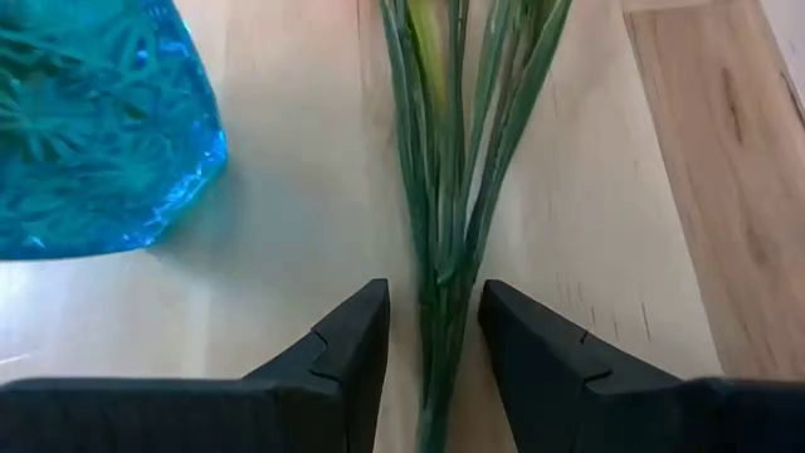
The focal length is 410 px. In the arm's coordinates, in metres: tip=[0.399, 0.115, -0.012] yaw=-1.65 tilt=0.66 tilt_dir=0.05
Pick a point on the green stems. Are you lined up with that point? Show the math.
Green stems: at (439, 189)
Where the gripper would land if lowered straight down: (442, 300)
Offset right in the picture ~ 0.000 m
Offset up in the picture ~ 0.030 m
Picture right, in the arm's axes = (cos(yaw), sin(yaw)) = (cos(-1.65), sin(-1.65)) = (-0.079, -0.997)
Picture up, in the arm's axes = (-sin(yaw), cos(yaw)) = (0.997, -0.079)
Move = offset right * picture right + offset up * picture up = 0.000 * (-0.079, -0.997) + 0.030 * (0.997, -0.079) = (0.030, -0.002) m
New position = tip + move = (0.399, 0.115) + (0.030, -0.002) = (0.429, 0.113) m
Distance to move = sqrt(0.030**2 + (-0.002)**2) = 0.030 m
Lined up (within 0.02 m)? 0.030 >= 0.02, so no
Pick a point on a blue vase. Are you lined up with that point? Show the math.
Blue vase: at (87, 126)
Where the gripper would land if lowered straight down: (442, 300)
Offset right in the picture ~ -0.066 m
Offset up in the picture ~ 0.028 m
Picture right, in the arm's axes = (cos(yaw), sin(yaw)) = (cos(-1.65), sin(-1.65)) = (-0.079, -0.997)
Picture up, in the arm's axes = (-sin(yaw), cos(yaw)) = (0.997, -0.079)
Move = offset right * picture right + offset up * picture up = -0.066 * (-0.079, -0.997) + 0.028 * (0.997, -0.079) = (0.033, 0.064) m
New position = tip + move = (0.399, 0.115) + (0.033, 0.064) = (0.432, 0.179) m
Distance to move = sqrt(0.033**2 + 0.064**2) = 0.072 m
Lined up (within 0.02 m)? 0.072 >= 0.02, so no
